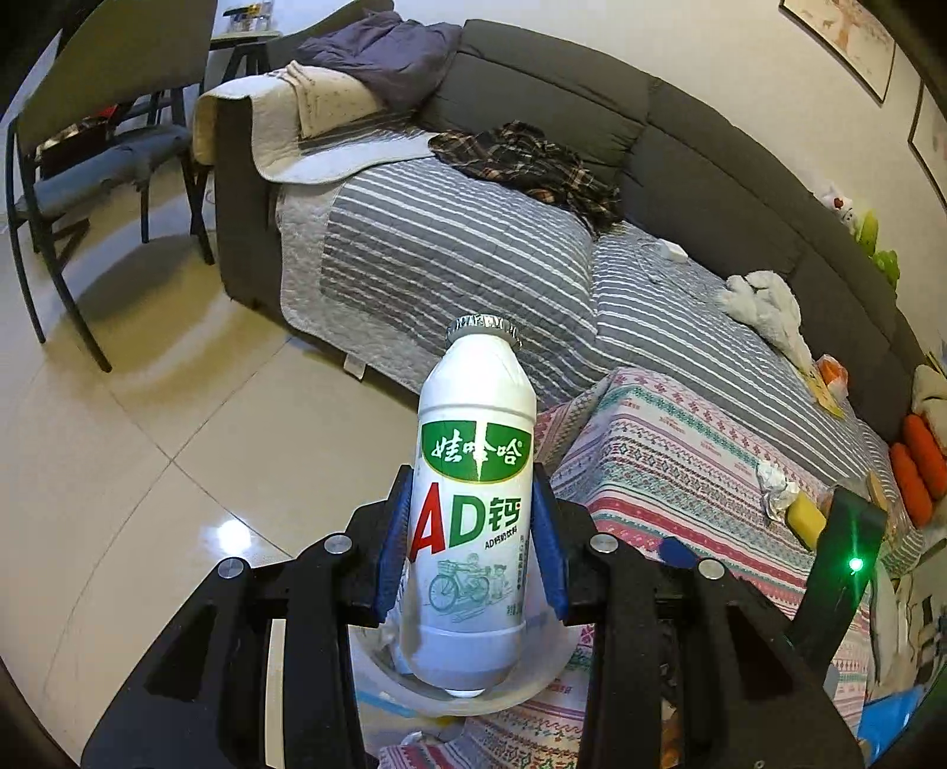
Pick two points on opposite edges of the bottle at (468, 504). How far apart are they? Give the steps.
Real size ~ 3.6 cm
Opposite edges: (411, 502), (530, 508)
Size in the image = sqrt((530 - 411)**2 + (508 - 502)**2) = 119 px
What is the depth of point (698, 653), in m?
0.05
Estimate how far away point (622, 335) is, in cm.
46.2
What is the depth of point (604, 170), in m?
0.74
